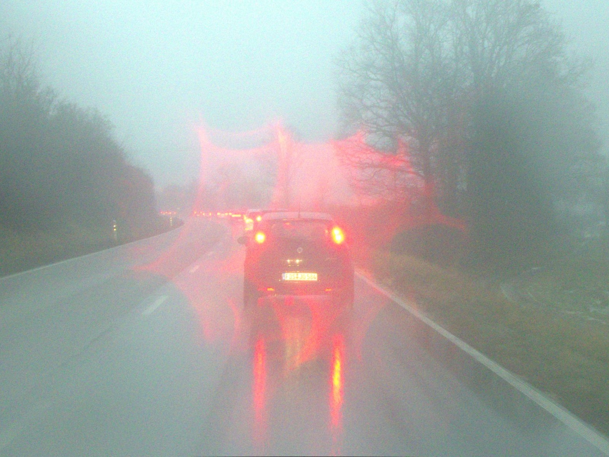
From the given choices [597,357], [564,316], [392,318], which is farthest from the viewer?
[392,318]

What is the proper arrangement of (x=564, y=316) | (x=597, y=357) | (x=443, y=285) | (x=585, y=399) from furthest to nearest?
(x=443, y=285) > (x=564, y=316) > (x=597, y=357) > (x=585, y=399)

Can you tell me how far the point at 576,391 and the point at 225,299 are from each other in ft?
27.2

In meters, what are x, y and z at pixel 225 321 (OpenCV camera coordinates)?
(-1.11, 1.30, 18.37)

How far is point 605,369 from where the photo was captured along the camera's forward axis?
12347 mm

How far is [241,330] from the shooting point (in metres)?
18.1

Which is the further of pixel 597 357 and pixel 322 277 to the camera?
pixel 322 277

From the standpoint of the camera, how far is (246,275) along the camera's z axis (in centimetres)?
1835

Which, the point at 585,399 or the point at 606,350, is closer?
the point at 585,399

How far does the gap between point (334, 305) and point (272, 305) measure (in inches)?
34.6

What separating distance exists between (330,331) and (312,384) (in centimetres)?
79

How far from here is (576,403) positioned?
10.5 metres

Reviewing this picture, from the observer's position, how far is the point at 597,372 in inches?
471

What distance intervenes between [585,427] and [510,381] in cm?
263

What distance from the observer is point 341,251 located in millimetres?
18634

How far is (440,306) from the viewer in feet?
66.5

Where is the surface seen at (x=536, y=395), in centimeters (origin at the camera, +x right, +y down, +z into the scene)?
(191, 136, 1074)

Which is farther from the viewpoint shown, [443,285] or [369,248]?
[443,285]

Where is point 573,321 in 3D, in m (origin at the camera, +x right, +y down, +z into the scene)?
(3.19, 1.10, 15.54)

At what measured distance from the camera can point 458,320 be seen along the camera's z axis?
706 inches

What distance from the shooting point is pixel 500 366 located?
12533mm

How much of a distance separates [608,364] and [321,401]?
18.3 ft

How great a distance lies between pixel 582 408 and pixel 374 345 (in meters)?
8.58
